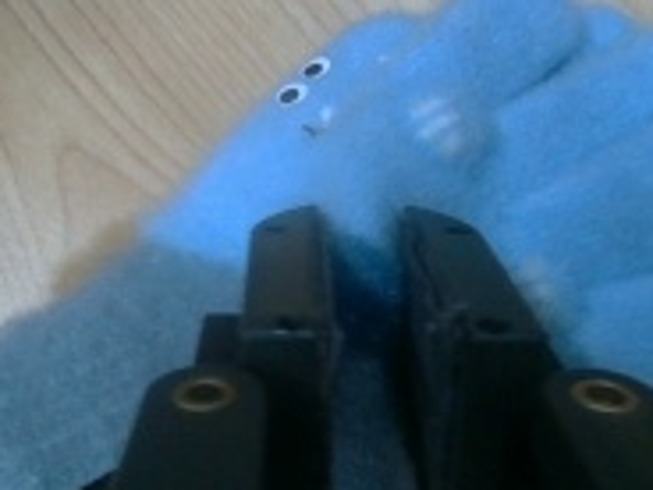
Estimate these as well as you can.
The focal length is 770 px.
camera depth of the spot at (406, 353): 9.1 cm
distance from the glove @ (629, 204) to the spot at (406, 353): 3.4 cm
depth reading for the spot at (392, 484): 8.7 cm
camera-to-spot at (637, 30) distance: 11.7 cm
